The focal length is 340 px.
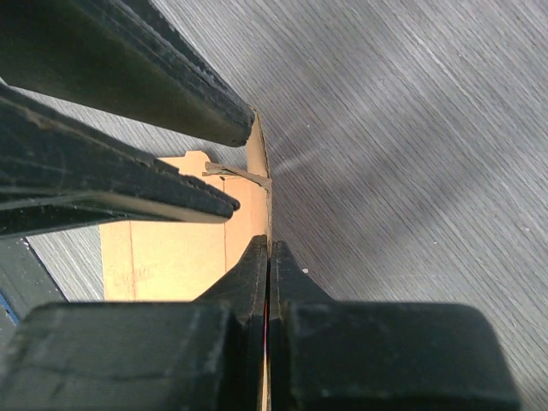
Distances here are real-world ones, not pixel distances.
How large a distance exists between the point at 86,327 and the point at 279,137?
7.78 inches

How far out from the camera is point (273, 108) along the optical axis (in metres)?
0.220

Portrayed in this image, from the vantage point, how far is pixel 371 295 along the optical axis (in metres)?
0.217

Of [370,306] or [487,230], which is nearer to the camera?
[370,306]

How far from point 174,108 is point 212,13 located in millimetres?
170

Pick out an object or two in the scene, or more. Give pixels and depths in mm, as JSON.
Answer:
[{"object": "cardboard", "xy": [172, 257], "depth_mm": 251}]

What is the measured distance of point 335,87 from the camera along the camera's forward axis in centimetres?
20.8

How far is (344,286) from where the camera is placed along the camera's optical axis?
0.221 m

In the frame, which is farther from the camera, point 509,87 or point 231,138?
point 509,87

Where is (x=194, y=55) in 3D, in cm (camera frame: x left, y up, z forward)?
(1.9, 3.5, 7.9)

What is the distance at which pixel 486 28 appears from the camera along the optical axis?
0.600ft

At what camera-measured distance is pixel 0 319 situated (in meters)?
0.307

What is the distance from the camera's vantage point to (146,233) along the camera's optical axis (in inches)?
10.00

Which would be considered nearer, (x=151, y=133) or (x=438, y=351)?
(x=438, y=351)

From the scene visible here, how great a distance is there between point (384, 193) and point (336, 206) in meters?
0.031

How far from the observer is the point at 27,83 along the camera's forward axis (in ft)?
0.285

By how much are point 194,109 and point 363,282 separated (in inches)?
6.67

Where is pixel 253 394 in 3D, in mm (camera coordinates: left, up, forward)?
(5, -41, 73)
